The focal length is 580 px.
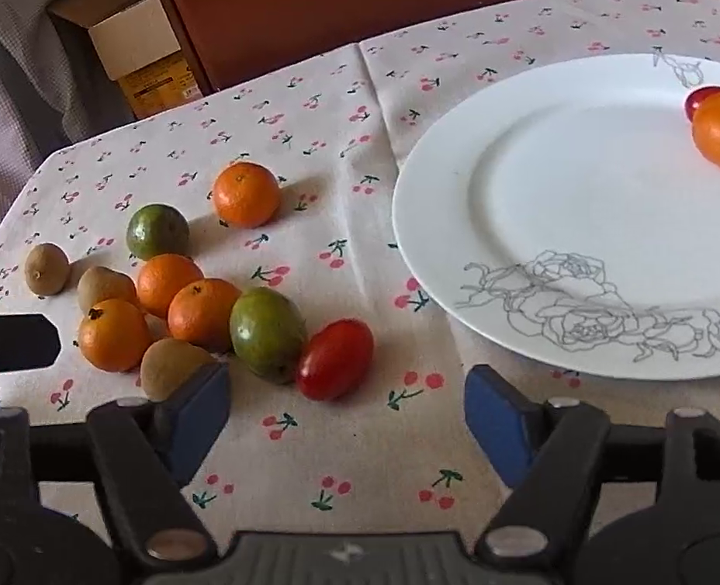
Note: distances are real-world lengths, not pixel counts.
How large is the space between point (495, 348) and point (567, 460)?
11.0 centimetres

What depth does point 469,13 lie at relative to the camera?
39.4 cm

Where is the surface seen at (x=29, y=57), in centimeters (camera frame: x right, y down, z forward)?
(-35.1, -24.1, 50.2)

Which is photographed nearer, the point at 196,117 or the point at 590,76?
the point at 590,76

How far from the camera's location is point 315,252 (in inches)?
9.90

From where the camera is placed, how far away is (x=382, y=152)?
0.283 metres

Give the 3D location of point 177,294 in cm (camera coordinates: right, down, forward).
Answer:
(-7.1, 0.1, 21.9)

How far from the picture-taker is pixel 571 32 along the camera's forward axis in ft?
1.085

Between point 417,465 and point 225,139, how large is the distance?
0.268 meters

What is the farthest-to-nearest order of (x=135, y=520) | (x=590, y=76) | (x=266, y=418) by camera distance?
(x=590, y=76) → (x=266, y=418) → (x=135, y=520)

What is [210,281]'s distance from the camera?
0.218 m

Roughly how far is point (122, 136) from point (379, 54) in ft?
0.692

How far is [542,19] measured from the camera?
1.176 ft

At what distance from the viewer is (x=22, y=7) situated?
0.493 metres

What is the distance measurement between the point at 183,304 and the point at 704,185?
0.211 meters

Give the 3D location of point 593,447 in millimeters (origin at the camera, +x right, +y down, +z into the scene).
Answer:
(34, 23, 79)

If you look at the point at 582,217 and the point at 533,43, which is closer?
the point at 582,217

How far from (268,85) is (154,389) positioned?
277mm

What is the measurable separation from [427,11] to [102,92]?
1.291 feet

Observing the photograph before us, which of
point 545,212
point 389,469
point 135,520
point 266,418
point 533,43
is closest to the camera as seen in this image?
point 135,520

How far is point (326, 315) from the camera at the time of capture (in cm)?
22.2

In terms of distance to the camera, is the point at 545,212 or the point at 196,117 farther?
the point at 196,117

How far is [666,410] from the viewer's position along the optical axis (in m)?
0.149
